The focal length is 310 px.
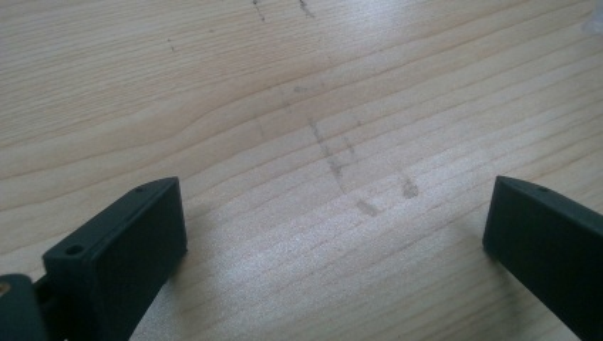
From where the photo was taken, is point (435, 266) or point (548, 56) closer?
point (435, 266)

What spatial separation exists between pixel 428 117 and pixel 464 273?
0.202 ft

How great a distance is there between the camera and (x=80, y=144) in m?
0.12

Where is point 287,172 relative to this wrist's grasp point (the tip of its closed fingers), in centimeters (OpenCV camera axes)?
(-1.5, -0.7, 0.3)

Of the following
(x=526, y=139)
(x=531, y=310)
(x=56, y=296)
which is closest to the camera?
(x=56, y=296)

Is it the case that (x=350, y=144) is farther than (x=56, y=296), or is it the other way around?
(x=350, y=144)

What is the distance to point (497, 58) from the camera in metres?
0.14

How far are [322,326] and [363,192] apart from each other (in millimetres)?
47

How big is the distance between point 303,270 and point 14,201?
107 mm

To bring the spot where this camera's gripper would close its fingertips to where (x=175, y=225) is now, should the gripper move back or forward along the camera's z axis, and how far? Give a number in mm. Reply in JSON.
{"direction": "back", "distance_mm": 31}

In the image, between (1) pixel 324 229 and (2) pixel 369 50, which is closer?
(1) pixel 324 229

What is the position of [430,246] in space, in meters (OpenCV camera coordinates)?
(0.044, 0.026, 0.106)

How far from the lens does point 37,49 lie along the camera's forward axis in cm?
13.7

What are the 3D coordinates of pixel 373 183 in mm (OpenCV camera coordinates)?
(27, 5, 115)

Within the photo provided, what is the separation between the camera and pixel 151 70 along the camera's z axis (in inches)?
5.20

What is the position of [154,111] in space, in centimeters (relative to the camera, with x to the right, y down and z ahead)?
(-6.0, -2.4, 12.5)

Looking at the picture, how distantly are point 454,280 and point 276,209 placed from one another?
0.211 ft

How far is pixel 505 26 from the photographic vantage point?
0.14m

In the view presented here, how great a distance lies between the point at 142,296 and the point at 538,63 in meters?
0.18

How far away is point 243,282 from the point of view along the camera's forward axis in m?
0.10

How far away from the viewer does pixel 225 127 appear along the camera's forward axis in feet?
0.41

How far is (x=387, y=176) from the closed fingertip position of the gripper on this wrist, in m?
0.02

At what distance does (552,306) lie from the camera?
71 millimetres

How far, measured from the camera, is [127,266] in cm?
6.4

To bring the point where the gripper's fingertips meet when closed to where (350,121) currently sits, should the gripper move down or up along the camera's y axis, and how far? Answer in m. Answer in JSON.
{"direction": "up", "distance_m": 0.027}

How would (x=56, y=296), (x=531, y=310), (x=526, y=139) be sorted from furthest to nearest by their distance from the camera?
(x=526, y=139)
(x=531, y=310)
(x=56, y=296)
